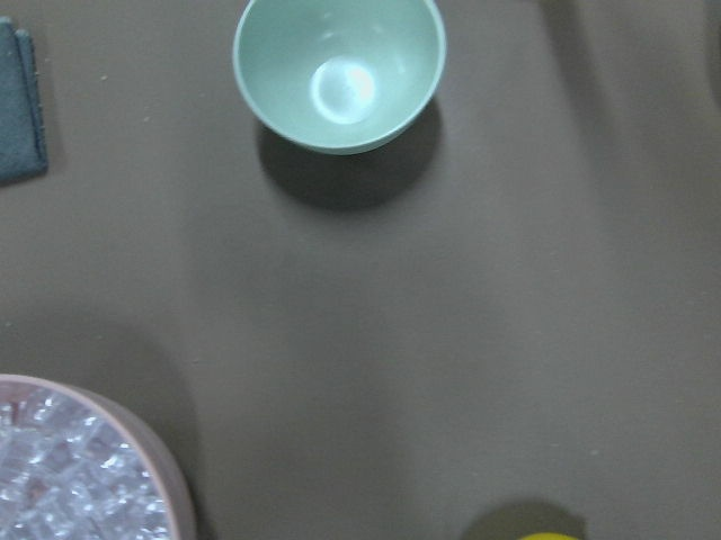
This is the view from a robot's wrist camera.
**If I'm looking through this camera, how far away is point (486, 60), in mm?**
approximately 377 millimeters

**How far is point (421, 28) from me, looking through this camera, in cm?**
approximately 35.1 centimeters

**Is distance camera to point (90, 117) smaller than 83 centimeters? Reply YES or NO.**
YES

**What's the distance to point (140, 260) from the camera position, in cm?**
approximately 37.3 centimeters

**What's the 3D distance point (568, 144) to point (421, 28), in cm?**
approximately 12.8 centimeters

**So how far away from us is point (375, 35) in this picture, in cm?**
approximately 37.4 centimeters

